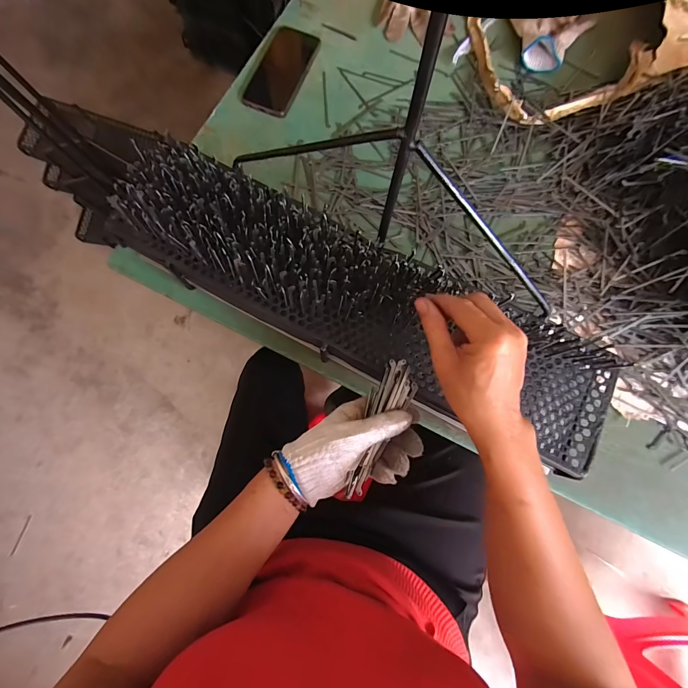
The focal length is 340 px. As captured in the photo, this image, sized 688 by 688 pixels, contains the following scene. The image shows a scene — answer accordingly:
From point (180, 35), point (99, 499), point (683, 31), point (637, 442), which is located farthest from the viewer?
point (180, 35)

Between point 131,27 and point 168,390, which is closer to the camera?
point 168,390

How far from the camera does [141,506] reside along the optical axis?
1.00m

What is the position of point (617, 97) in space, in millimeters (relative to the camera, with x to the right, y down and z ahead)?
(434, -390, 537)

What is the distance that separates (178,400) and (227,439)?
1.959 ft

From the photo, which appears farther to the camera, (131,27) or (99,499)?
(131,27)

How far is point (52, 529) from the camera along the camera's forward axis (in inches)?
39.42

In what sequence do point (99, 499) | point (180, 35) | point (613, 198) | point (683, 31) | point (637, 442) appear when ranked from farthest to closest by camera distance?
point (180, 35) > point (99, 499) > point (683, 31) > point (613, 198) > point (637, 442)

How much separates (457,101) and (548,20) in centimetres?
20.5

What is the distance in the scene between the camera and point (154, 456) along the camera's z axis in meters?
1.02

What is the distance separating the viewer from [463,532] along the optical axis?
444 millimetres

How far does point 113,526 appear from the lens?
3.269 feet

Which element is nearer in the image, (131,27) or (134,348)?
(134,348)

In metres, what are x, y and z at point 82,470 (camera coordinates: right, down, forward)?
(-0.799, 0.385, 1.033)

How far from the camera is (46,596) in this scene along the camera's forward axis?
945mm

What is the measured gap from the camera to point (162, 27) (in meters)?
1.29

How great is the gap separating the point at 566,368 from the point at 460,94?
0.48 m

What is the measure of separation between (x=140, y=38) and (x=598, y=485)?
77.52 inches

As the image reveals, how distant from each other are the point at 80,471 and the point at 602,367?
1324mm

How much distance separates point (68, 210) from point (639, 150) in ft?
5.20

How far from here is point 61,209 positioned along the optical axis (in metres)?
1.19

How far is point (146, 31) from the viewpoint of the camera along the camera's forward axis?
130.6 cm

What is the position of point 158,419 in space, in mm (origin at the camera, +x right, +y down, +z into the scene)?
(-572, 233, 1045)
